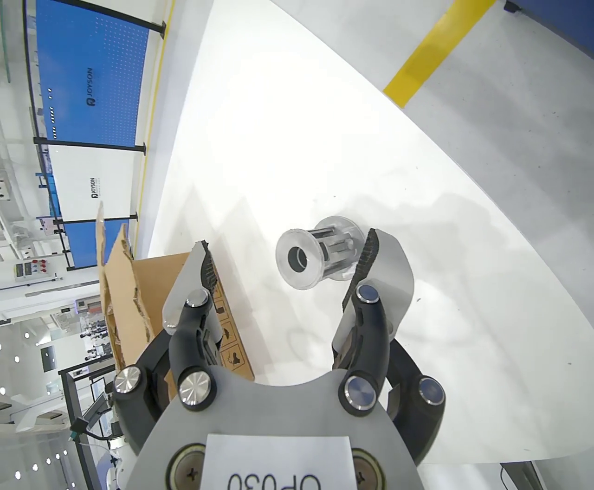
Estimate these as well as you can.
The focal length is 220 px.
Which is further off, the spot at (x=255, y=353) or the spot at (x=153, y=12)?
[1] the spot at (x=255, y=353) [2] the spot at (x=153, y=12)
2

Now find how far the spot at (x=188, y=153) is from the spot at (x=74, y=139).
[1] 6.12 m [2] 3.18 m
2

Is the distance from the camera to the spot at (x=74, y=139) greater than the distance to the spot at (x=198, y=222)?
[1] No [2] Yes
2

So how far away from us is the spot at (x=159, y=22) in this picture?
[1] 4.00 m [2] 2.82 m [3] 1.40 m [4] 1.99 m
4

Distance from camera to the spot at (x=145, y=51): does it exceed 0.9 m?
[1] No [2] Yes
2

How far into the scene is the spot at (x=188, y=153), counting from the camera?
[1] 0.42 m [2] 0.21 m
1

